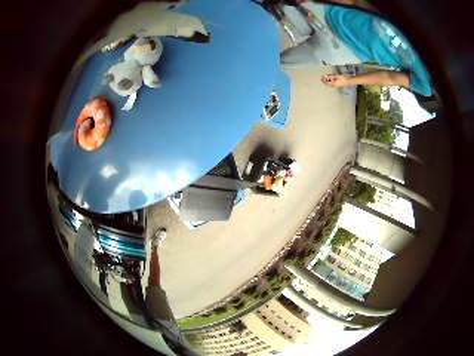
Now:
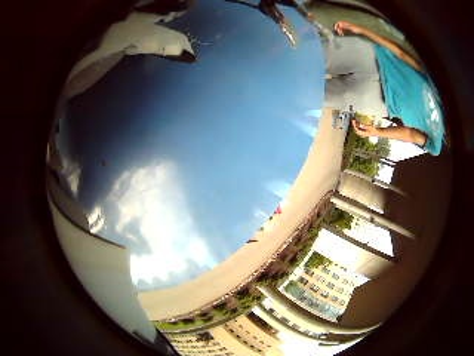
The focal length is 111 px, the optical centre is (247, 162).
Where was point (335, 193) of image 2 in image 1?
[354, 165]
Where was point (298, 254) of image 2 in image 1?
[323, 230]
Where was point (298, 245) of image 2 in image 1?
[322, 220]
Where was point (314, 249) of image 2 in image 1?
[339, 225]
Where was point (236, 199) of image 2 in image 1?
[210, 97]
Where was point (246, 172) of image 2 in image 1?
[214, 82]
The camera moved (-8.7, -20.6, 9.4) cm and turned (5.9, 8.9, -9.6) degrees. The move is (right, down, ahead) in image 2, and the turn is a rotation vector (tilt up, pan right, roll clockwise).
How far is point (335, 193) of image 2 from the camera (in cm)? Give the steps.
Same point in image 1: (354, 165)
Lens distortion: too large to triangulate
Depth by eye ≈ 585.7 cm
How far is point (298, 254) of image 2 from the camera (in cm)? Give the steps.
Same point in image 1: (323, 230)
Lens distortion: too large to triangulate
Depth by eye ≈ 374.5 cm
